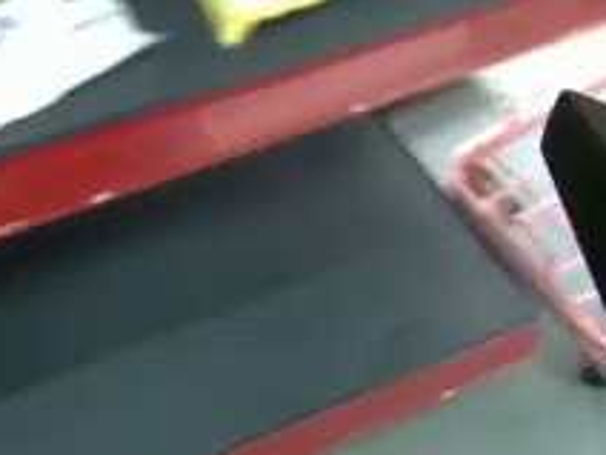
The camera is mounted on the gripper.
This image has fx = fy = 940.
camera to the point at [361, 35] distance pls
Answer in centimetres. That's 57.4 centimetres.
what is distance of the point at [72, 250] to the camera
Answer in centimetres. 90.9 centimetres, roughly.
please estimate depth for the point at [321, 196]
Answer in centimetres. I'd say 100.2 centimetres.
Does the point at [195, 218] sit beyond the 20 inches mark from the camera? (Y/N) Y
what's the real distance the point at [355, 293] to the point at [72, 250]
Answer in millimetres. I'd say 279 millimetres.
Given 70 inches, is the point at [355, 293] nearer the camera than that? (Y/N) Y
